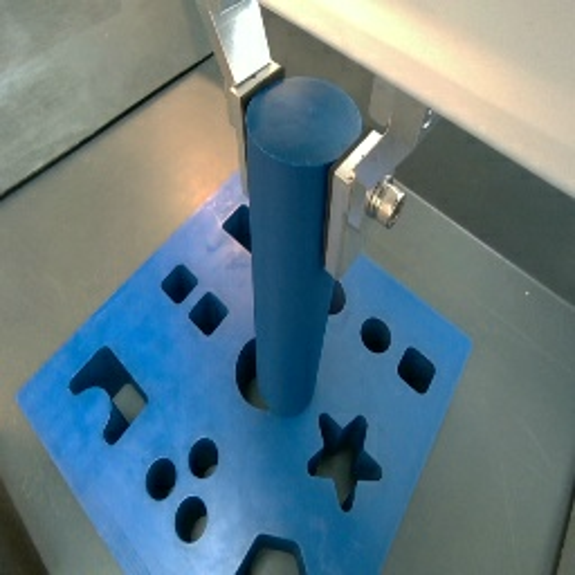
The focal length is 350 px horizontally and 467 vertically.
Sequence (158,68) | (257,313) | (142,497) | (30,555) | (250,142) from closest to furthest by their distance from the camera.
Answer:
(250,142)
(257,313)
(142,497)
(30,555)
(158,68)

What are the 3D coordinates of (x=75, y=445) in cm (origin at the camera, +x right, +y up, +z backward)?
(-12.9, -7.5, -21.8)

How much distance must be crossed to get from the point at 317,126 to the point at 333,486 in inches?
6.40

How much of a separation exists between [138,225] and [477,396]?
341mm

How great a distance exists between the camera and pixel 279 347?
16.8 centimetres

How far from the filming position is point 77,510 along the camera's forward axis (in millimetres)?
245

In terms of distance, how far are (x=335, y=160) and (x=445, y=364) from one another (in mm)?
186

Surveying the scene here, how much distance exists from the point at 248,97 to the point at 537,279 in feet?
1.143

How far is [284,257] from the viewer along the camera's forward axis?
13.1 cm

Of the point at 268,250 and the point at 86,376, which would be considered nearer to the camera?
the point at 268,250

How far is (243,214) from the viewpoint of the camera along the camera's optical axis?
31.9cm

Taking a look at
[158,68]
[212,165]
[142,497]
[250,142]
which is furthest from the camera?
[158,68]

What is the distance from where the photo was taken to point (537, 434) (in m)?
0.278

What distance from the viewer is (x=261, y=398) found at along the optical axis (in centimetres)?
27.5

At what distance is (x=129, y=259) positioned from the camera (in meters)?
0.343

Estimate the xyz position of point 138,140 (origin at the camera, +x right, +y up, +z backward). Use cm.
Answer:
(-17.4, 13.4, -42.3)

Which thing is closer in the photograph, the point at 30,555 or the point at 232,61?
the point at 232,61

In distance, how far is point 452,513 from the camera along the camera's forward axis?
25.1 centimetres

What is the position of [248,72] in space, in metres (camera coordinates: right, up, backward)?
(-0.012, 0.057, -0.123)

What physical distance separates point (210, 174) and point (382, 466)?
294mm

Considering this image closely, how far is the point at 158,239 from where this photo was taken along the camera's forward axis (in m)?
0.356

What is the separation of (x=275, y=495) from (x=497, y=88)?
0.629 feet
